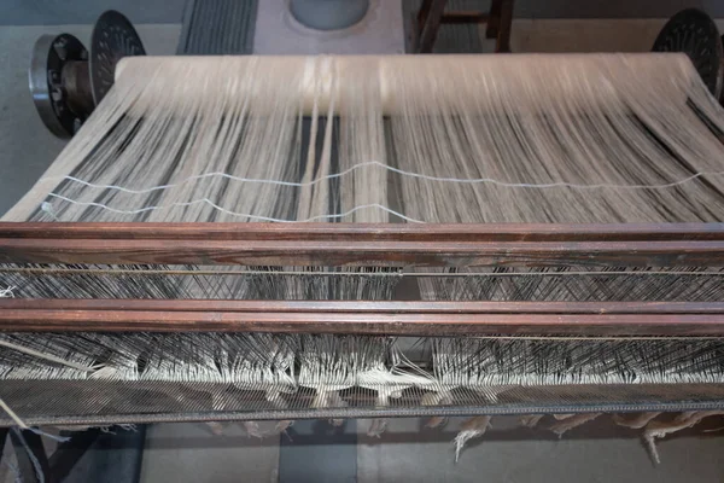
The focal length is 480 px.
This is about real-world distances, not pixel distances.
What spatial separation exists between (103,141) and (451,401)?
3.47 feet

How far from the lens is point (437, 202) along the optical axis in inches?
43.2

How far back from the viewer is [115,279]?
35.1 inches

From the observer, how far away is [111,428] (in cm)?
156

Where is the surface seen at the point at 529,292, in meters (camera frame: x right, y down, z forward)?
(0.33, 0.10, 0.95)

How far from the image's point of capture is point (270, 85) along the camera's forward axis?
4.39 ft

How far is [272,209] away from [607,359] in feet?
2.56

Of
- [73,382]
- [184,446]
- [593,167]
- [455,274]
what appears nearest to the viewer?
[455,274]

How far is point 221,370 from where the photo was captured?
978 millimetres

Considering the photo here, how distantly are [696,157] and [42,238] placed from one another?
4.60 feet

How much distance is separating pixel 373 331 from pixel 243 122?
0.80 metres

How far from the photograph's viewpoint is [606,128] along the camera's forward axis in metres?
1.29

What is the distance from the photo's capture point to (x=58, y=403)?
36.0 inches

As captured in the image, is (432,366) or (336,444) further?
(336,444)

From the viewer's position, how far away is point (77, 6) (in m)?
2.40

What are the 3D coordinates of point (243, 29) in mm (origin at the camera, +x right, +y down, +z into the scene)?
(-534, -952, 2164)

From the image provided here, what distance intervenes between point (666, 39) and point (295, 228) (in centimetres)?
155

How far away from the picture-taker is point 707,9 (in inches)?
97.3

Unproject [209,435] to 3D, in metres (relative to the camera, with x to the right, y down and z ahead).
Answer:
(-0.54, 0.68, 1.70)

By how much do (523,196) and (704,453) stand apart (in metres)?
1.31

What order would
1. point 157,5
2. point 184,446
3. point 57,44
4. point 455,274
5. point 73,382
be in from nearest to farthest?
point 455,274 < point 73,382 < point 57,44 < point 184,446 < point 157,5

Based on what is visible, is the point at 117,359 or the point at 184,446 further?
the point at 184,446
